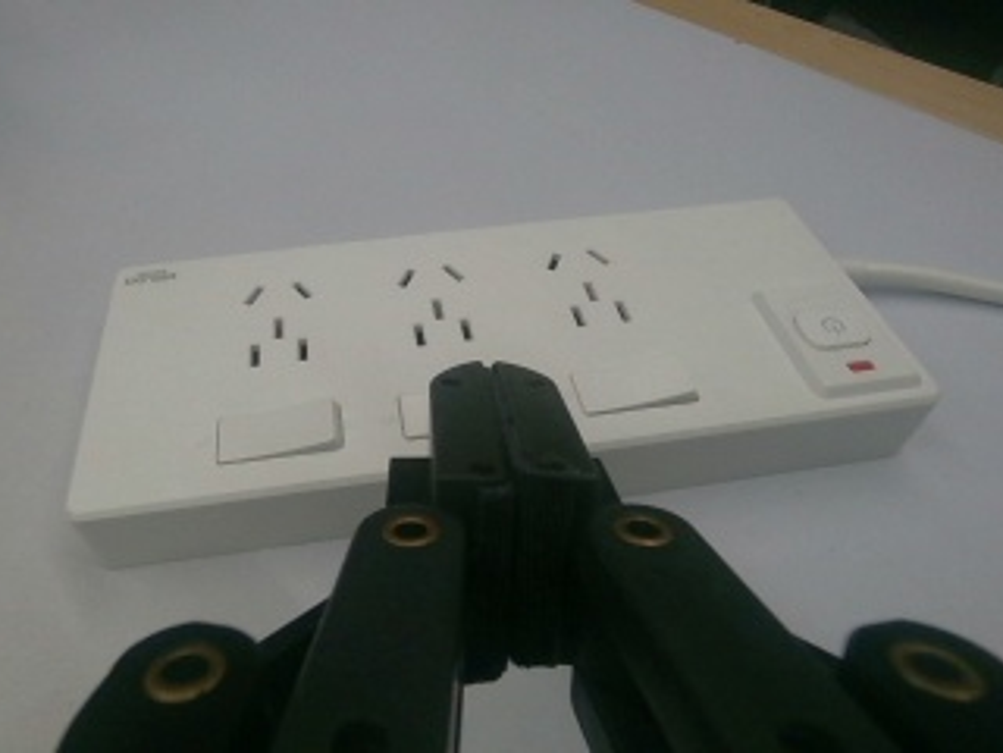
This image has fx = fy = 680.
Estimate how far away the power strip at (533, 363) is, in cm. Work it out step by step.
True span ≈ 21.5 cm
Edges: (87, 422), (879, 318)
Apparent span = √((879 − 87)² + (422 − 318)²) = 799 px
Depth = focal length × true span / apparent span = 680 × 21.5 / 799 = 18.3 cm
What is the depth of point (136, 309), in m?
0.198
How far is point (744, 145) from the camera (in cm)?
28.8
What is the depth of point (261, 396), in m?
0.176
